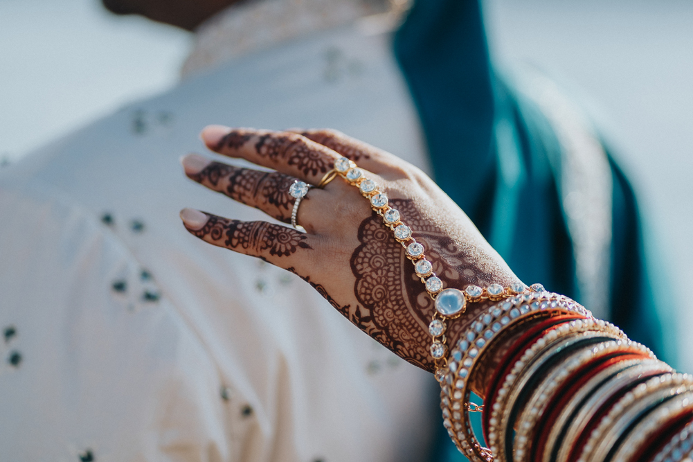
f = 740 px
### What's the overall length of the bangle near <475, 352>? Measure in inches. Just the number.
2.8

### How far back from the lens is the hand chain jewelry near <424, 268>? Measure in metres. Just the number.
0.349

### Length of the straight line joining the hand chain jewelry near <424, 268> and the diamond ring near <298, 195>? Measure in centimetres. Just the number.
7.0

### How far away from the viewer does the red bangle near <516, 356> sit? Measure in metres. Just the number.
0.329

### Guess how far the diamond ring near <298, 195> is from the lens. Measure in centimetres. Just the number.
36.3

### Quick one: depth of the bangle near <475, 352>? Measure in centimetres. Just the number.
32.8

